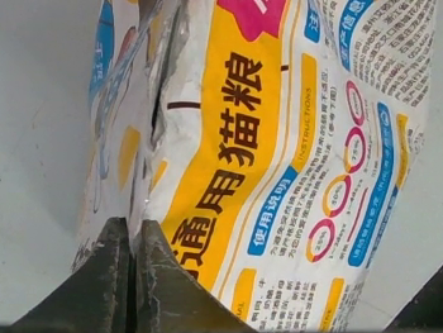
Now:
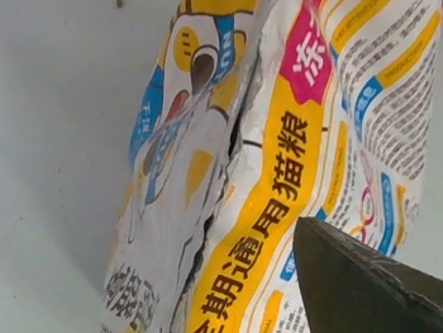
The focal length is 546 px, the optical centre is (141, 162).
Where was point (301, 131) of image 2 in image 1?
[254, 75]
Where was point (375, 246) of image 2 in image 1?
[365, 195]
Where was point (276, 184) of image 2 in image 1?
[223, 150]
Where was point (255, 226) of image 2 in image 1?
[199, 204]
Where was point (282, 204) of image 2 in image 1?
[234, 173]
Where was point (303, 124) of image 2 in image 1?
[256, 66]
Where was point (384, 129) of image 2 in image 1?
[377, 50]
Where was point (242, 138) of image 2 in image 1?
[167, 103]
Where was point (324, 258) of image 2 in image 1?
on the gripper
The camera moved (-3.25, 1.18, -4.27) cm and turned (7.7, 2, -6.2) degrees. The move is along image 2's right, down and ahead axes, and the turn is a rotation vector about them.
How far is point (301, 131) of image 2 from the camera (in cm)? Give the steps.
Same point in image 1: (254, 75)
Lens distortion: small
With the camera's turn undone = (254, 75) rotated by (-7.7, -2, 6.2) degrees = (238, 161)
Disparity in x = 238 - 301 = -63 px
Pixels from centre = 238 - 141 = 97 px
Depth = (focal length * move right - pixels from centre * move ahead) / disparity = (546 * (-3.25) - 97 * (-4.27)) / (-63) = (-1774.5 - (-414.19)) / (-63) = -1360.31 / (-63) = 21.6 cm
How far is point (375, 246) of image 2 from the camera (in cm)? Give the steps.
Same point in image 1: (365, 195)
Lens distortion: small
With the camera's turn undone = (365, 195) rotated by (-7.7, -2, 6.2) degrees = (338, 292)
Disparity in y = 292 - 246 = 46 px
Pixels from centre = 292 - 162 = 130 px
Depth = (focal length * move down - pixels from centre * move ahead) / disparity = (546 * 1.18 - 130 * (-4.27)) / 46 = (644.28 - (-555.1)) / 46 = 1199.38 / 46 = 26.1 cm
